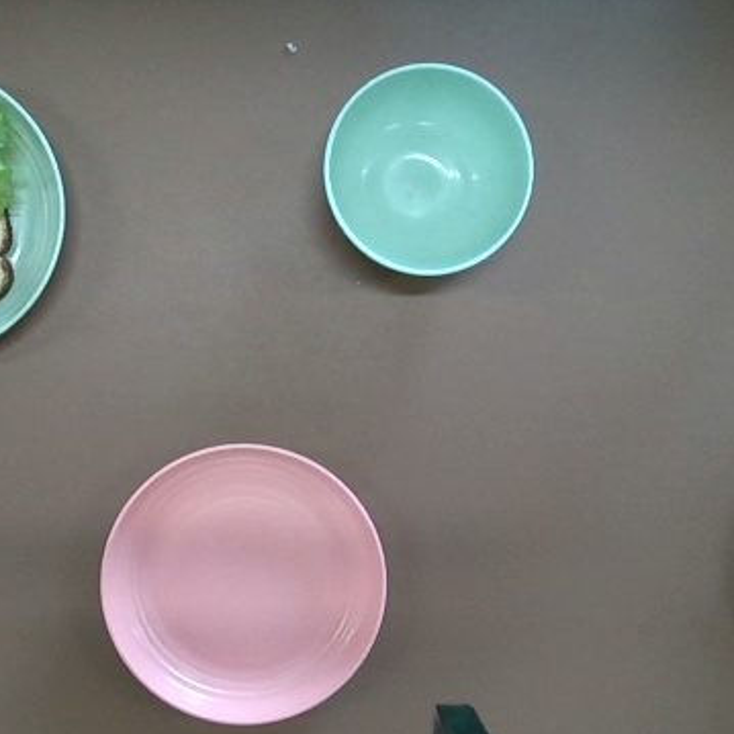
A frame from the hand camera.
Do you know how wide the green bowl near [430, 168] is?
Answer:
13.6 cm
